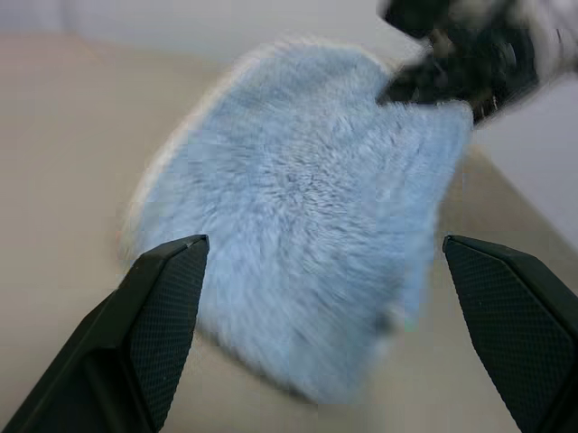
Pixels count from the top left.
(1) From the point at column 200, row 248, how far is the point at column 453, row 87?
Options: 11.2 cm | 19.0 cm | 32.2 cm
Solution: 19.0 cm
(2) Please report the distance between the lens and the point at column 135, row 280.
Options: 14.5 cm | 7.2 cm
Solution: 7.2 cm
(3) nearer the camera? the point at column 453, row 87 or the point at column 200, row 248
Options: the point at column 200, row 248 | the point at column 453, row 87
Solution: the point at column 200, row 248
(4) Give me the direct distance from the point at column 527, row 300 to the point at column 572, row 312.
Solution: 0.8 cm.
